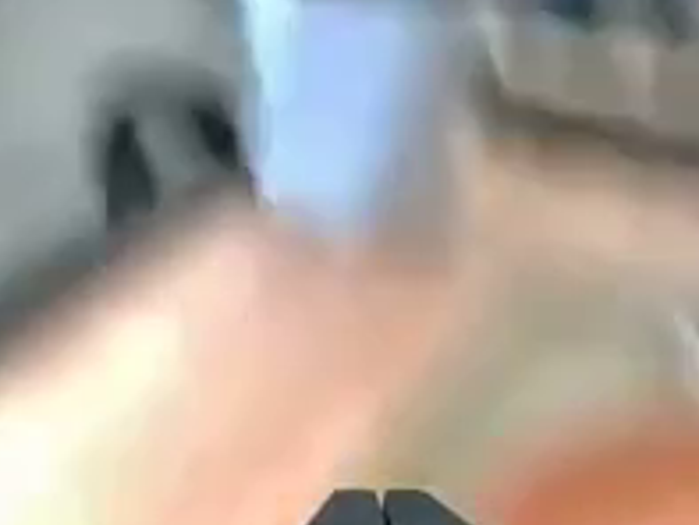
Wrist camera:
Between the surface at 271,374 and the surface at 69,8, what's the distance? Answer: 3617 mm.
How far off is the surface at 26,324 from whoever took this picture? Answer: 539 mm.
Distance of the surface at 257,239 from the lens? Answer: 637 mm.
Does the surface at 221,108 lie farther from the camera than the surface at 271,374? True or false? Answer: True.
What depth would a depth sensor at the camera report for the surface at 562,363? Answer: 547 mm.
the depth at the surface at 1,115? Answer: 3048 mm.
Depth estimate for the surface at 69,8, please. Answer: 3900 mm.
